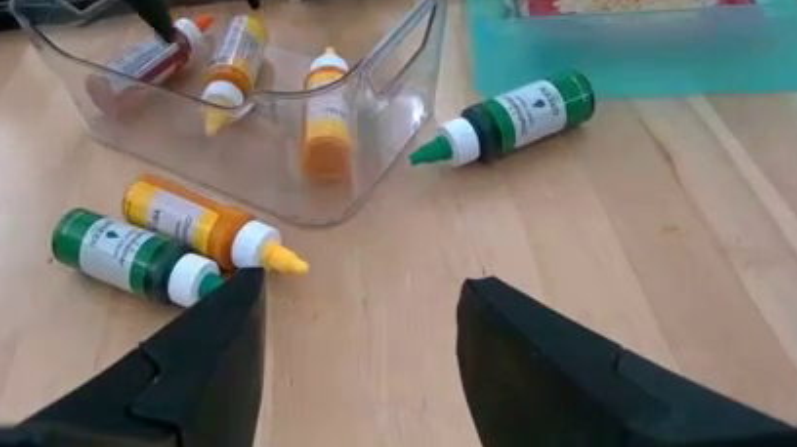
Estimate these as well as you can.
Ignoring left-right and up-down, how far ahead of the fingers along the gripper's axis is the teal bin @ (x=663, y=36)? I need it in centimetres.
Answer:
That'd be 29.5 centimetres.
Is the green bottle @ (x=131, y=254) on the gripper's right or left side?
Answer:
Looks like left.
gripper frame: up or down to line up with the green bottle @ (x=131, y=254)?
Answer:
Move the gripper down.
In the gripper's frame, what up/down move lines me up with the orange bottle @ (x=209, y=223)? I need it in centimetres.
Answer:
It's 8.3 centimetres down in the gripper's frame.
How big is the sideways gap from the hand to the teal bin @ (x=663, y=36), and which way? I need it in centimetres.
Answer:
About 20.4 centimetres to the right, I think.
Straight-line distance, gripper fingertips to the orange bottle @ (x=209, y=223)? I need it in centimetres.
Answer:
24.3 centimetres.
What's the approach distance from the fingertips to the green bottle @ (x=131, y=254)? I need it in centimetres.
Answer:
Approx. 20.8 centimetres.
